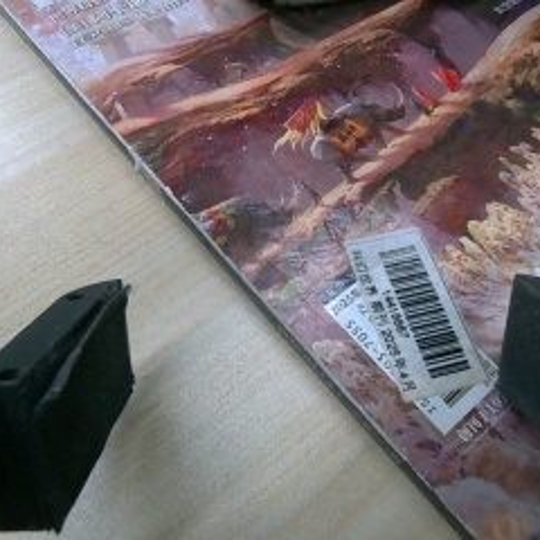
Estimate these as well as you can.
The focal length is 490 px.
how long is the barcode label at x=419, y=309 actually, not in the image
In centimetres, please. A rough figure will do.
4 centimetres.
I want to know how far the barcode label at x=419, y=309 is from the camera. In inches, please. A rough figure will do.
4 inches.
